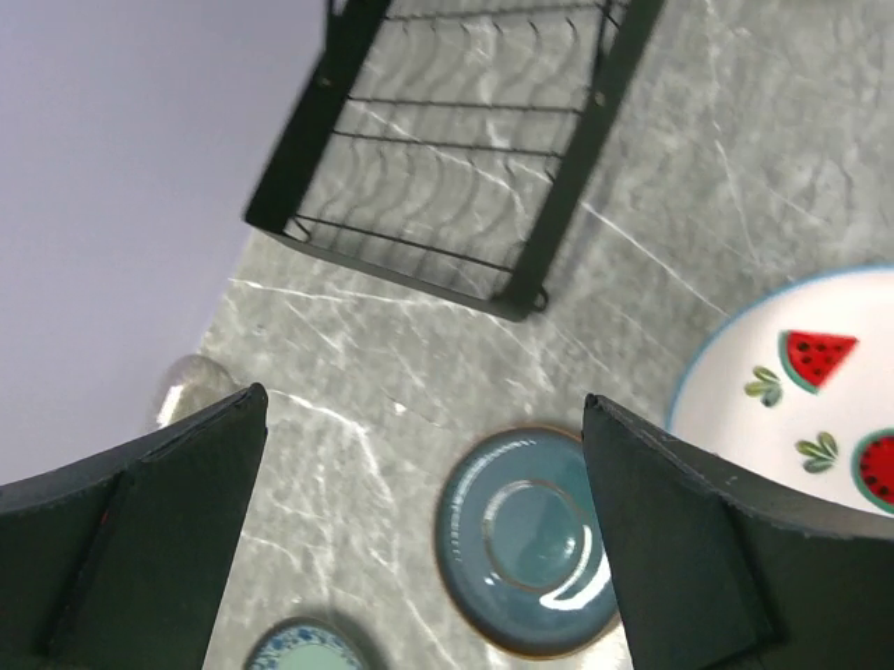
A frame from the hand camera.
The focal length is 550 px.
What distance separates the teal plate seen at <299, 642> from the camera? Measure in inches.
Approximately 16.5 inches.

Do I correct left or right to get aligned with the teal plate seen at <299, 642>?
For the teal plate seen at <299, 642>, it's left.

how far do I still have to push forward to be even with the blue plate seen at <523, 564>
Measure in inches.
The blue plate seen at <523, 564>: 1.2 inches.

Could you tell me how far to the left or right the blue plate seen at <523, 564> is from the fingers? Measure in inches.
Something like 2.2 inches to the right.

